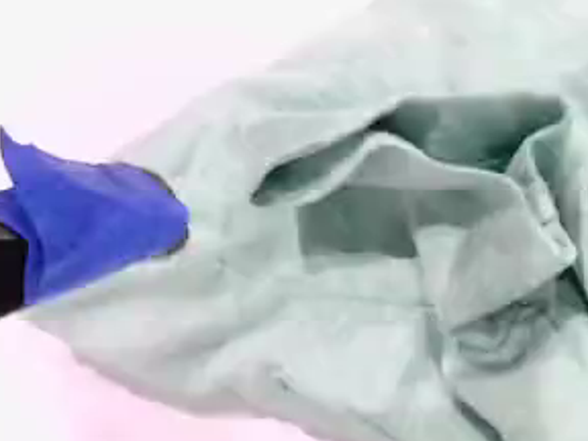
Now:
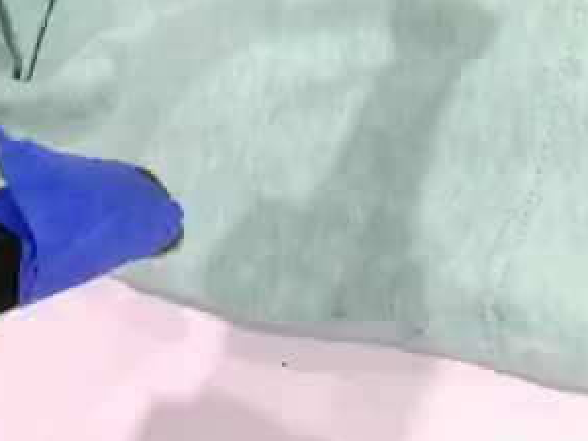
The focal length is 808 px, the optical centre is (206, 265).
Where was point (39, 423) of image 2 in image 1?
out of view
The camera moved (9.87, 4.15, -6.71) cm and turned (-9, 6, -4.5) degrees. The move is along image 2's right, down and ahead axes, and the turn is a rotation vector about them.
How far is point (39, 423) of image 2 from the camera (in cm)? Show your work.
Same point in image 1: out of view, so can't triangulate
Estimated depth ~ 16.4 cm
